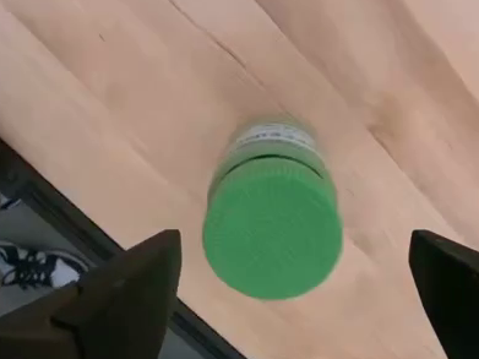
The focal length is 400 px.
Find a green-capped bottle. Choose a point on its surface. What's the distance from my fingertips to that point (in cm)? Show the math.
Where the fingertips would meet: pixel (299, 245), depth ≈ 10.9 cm
Green-capped bottle: pixel (273, 223), depth ≈ 12.1 cm
Forward = object depth - fingertip depth = 12.1 - 10.9 = 1.2 cm
Right of the fingertips ≈ -0.7 cm
Down from the fingertips ≈ -0.5 cm
Distance = sqrt(forward^2 + right^2 + down^2) = sqrt(1.2^2 + (-0.7)^2 + (-0.5)^2) = 1.5 cm
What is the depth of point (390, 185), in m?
0.216
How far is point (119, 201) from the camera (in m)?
0.225
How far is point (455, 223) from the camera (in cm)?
22.1
